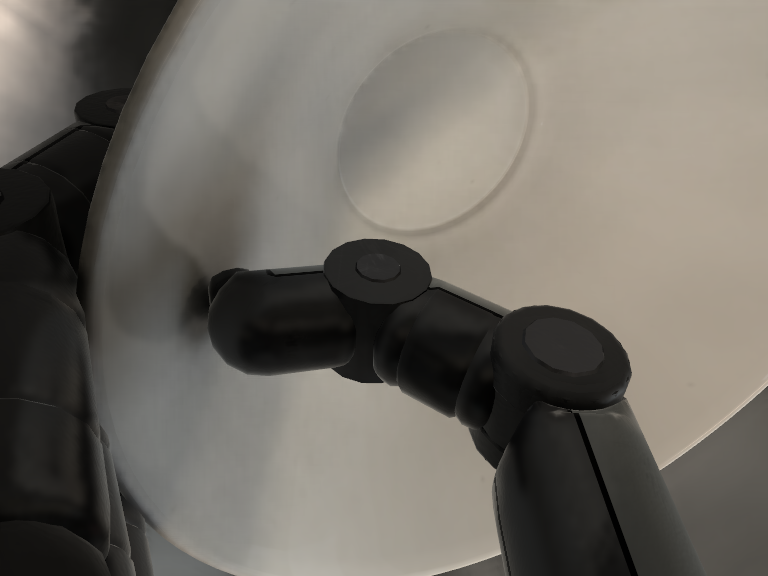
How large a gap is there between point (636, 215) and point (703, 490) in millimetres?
182

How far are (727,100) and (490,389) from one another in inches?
4.42

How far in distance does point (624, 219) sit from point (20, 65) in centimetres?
16.3

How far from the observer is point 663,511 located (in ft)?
0.236

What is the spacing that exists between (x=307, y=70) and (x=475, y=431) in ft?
0.234

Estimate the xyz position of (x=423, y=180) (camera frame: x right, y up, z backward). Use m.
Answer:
(0.012, 0.032, -0.179)

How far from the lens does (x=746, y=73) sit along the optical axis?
5.72 inches

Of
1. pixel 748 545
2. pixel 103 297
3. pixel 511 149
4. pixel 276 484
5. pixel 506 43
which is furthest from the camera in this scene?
pixel 748 545

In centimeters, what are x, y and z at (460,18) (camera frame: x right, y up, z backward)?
(1.9, 6.6, -14.7)

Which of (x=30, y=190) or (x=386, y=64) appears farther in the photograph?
(x=386, y=64)

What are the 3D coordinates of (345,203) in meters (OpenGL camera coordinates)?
(-0.011, 0.024, -0.170)

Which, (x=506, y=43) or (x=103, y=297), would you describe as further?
(x=506, y=43)

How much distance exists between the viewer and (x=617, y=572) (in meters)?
0.065

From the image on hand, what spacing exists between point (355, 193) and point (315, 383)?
0.183ft

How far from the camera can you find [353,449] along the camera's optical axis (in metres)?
0.160

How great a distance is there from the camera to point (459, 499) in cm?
17.4

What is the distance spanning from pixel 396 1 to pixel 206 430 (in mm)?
92

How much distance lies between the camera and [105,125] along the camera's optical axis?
0.092 metres

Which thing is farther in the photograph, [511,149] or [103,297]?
[511,149]

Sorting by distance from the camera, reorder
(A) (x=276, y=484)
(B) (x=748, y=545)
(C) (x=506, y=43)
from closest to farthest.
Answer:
1. (A) (x=276, y=484)
2. (C) (x=506, y=43)
3. (B) (x=748, y=545)

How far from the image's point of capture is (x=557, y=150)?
182 millimetres

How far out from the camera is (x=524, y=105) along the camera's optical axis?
6.96 inches

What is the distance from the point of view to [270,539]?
13.1 cm
